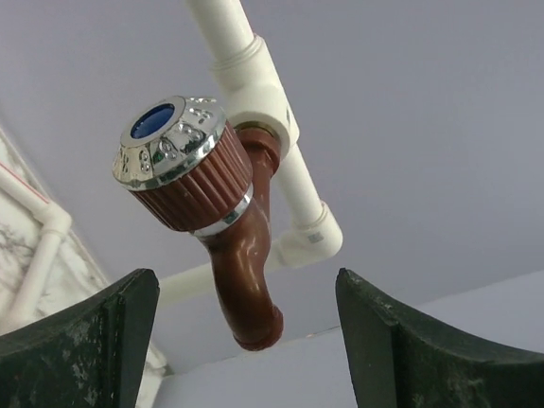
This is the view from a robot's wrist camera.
end effector tip to the brown faucet at <201, 174> distance (cm)	6
